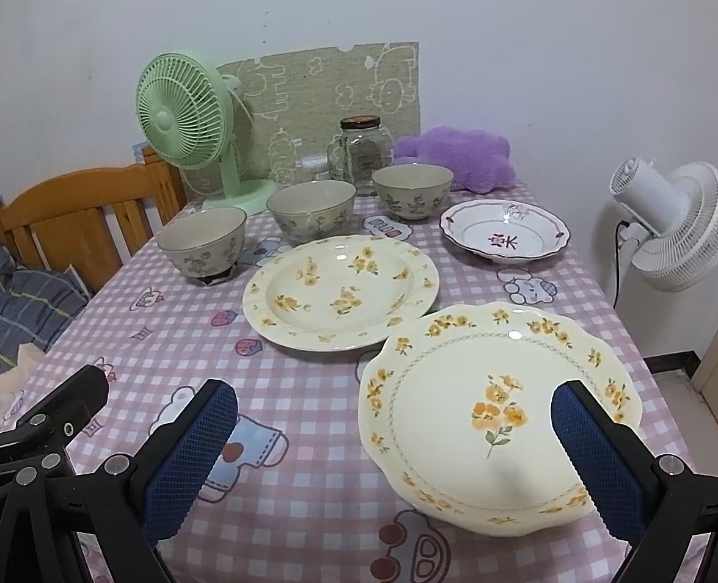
I'd like to know how much farther the surface at 280,194 is than the surface at 560,469 from where the camera is. Answer in centimetres.
Answer: I'd say 32.4 centimetres.
What's the straight distance from the surface at 195,23 over to the surface at 560,469 (centimetres)?
Answer: It's about 92.4 centimetres.
The surface at 195,23 and the surface at 184,501: which of them is farther from the lens?
Answer: The more distant is the surface at 195,23.
Report the depth difference of the surface at 655,121 with respect to the surface at 467,275. Answer in centimetres.
Answer: Close to 15.3 centimetres.
